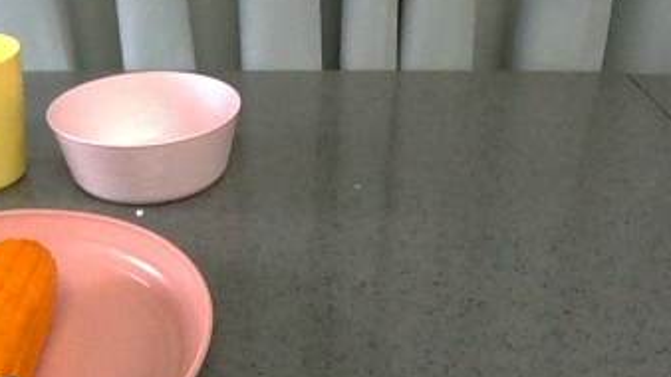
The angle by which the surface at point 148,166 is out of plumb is 18°.
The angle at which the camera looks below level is 27°.
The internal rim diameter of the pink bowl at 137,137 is 118 mm.
